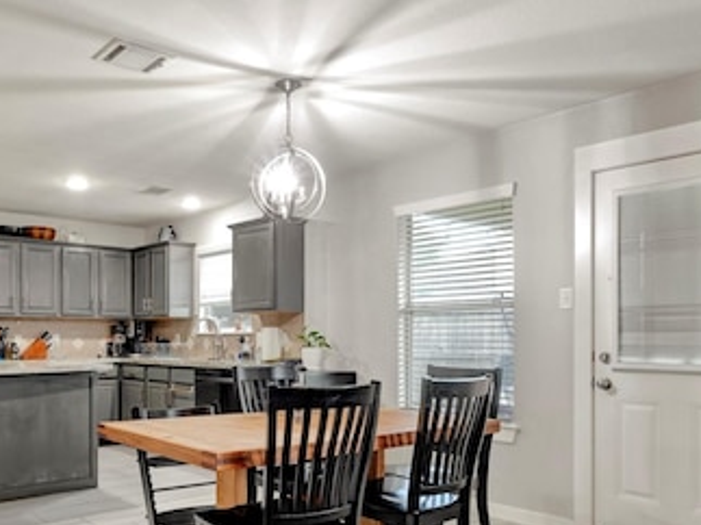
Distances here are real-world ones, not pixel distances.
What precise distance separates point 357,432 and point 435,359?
2594mm

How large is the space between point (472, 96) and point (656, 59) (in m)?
0.86

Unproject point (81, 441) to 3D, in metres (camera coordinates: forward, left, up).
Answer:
(4.68, 1.96, -1.30)

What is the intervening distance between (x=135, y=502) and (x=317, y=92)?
2.89 m

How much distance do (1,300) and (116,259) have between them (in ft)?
4.53

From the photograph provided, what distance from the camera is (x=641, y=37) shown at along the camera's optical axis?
3.37 metres

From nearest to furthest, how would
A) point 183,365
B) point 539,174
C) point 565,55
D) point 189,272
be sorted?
point 565,55 → point 539,174 → point 183,365 → point 189,272

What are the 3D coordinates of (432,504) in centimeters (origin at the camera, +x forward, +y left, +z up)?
(281, -33, -100)

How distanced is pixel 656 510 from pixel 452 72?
2.51 m

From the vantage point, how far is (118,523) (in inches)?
152

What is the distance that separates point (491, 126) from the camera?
15.1 feet

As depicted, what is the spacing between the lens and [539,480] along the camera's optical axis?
13.9ft

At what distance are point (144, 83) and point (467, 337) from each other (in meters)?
2.63

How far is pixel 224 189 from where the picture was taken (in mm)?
6123

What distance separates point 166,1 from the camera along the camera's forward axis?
2.76 m

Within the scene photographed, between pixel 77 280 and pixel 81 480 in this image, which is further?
pixel 77 280

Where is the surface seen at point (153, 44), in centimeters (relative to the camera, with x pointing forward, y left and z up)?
(313, 90, 98)

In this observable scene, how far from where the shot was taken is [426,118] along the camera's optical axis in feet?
14.3

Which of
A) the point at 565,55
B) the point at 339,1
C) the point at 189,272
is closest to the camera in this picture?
the point at 339,1

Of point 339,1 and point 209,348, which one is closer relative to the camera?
point 339,1

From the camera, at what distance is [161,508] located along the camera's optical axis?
414 centimetres

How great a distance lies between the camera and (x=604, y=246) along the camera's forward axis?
411 centimetres
